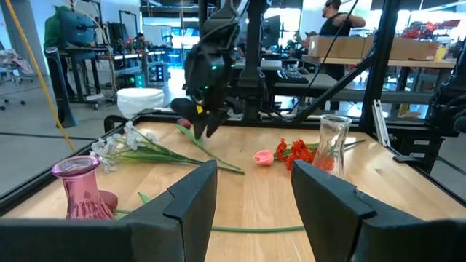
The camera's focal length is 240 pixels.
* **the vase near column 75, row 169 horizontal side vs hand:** Left
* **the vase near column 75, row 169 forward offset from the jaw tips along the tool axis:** 6.1 cm
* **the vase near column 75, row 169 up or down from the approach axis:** Down
